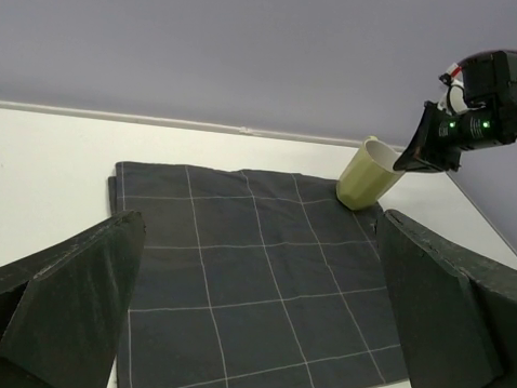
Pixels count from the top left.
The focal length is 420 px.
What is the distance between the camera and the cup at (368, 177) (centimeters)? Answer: 68.3 cm
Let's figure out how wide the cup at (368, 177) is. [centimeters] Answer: 7.6 cm
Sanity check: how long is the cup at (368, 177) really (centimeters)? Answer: 12.5 cm
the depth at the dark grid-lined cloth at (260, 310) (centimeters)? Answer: 52.1 cm
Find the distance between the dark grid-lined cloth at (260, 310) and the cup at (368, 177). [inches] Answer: 11.2 in
